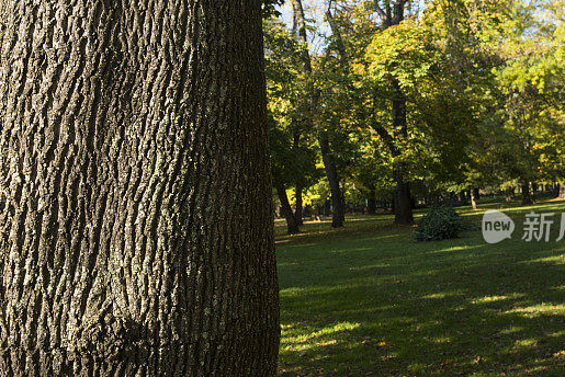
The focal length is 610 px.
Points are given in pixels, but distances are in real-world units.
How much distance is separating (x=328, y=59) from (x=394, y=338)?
23.5m

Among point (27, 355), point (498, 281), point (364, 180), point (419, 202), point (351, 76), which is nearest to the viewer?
point (27, 355)

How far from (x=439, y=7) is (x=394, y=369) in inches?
943

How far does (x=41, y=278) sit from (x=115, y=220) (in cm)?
29

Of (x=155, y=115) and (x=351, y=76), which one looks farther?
(x=351, y=76)

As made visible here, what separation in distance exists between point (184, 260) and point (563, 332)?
7.96m

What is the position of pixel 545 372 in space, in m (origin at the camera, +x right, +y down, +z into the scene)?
(3.03, 2.11, 6.86)

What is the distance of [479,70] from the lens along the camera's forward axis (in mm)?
30180

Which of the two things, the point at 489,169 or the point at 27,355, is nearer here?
the point at 27,355

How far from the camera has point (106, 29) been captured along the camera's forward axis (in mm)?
1882

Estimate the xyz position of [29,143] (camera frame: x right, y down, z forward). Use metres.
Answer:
(-0.77, -0.14, 1.87)

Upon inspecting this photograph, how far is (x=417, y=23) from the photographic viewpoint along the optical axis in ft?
91.5

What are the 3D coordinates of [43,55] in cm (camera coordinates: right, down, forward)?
(-73, -40, 188)

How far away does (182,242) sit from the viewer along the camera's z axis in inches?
73.8

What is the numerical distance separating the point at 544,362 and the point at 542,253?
10466 millimetres

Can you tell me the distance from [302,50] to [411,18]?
5216 millimetres

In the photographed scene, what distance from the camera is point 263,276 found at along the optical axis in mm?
2056

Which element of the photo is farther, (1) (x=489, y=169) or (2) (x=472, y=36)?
(1) (x=489, y=169)

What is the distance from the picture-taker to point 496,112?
4410 cm

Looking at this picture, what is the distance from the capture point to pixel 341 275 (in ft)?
49.7

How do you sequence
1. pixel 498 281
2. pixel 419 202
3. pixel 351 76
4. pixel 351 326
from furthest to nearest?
1. pixel 419 202
2. pixel 351 76
3. pixel 498 281
4. pixel 351 326

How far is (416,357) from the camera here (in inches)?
308

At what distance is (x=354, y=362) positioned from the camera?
310 inches
